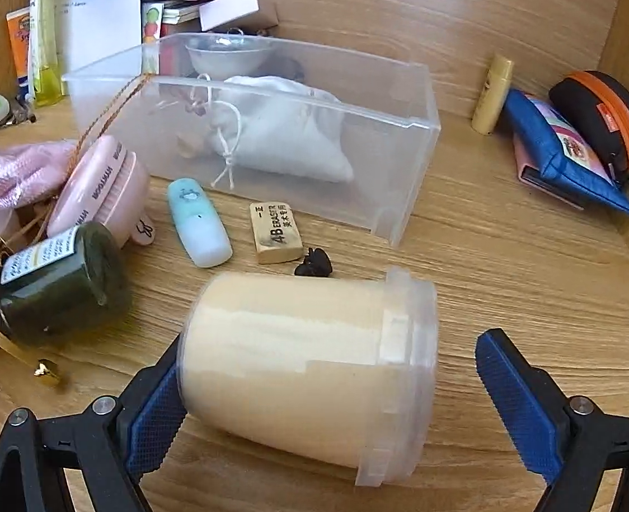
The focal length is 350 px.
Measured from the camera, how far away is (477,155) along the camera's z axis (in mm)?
320

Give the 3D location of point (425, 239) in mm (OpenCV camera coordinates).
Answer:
(69, -10, 210)

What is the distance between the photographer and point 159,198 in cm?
20.6

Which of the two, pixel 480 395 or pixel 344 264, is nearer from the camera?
pixel 480 395

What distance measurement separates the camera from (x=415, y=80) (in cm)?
26.8

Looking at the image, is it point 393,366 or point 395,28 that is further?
point 395,28

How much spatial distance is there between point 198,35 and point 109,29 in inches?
4.75

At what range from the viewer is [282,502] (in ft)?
0.320

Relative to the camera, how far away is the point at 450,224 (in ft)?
0.738

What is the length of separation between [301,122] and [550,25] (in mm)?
388

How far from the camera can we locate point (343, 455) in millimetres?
79

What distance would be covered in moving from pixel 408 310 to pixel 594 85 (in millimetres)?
358

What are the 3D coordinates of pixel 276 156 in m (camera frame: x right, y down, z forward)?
(-0.021, -0.055, 0.185)

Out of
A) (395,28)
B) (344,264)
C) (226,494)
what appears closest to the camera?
(226,494)

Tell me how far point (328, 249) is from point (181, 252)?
0.266 ft

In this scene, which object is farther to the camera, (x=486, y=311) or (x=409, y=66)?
(x=409, y=66)

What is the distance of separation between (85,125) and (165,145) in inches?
3.22

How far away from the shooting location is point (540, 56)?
0.315 meters

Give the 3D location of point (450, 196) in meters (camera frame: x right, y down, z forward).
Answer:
(0.106, -0.046, 0.252)

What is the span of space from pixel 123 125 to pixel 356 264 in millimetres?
178

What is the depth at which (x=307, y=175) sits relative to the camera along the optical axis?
0.189m

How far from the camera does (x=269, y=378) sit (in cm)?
8.2

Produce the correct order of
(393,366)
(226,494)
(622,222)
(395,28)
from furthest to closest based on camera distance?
1. (395,28)
2. (622,222)
3. (226,494)
4. (393,366)
